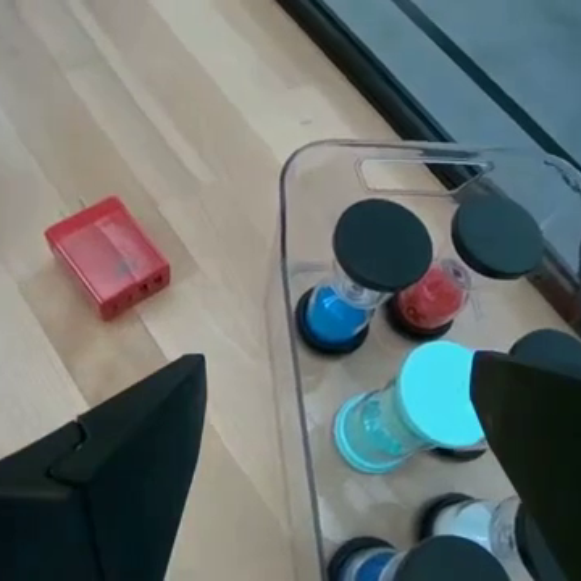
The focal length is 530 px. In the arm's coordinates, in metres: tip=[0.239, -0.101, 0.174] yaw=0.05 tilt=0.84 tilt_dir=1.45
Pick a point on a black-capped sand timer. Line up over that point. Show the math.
Black-capped sand timer: at (380, 241)
Where the gripper would land: (248, 486)
Offset right in the image ≈ 0.045 m
Offset up in the image ≈ 0.094 m
Image right, in the arm's axes = (cos(yaw), sin(yaw)) = (cos(0.05), sin(0.05)) = (0.999, 0.050)
Image up, in the arm's axes = (-sin(yaw), cos(yaw)) = (-0.050, 0.999)
Move = offset right * image right + offset up * image up = 0.045 * (0.999, 0.050) + 0.094 * (-0.050, 0.999) = (0.040, 0.096) m
Target = tip + move = (0.239, -0.101) + (0.040, 0.096) = (0.279, -0.005) m
Distance to move = sqrt(0.040^2 + 0.096^2) = 0.104 m
Lined up before moving (within 0.02 m)? 0.104 >= 0.02, so no
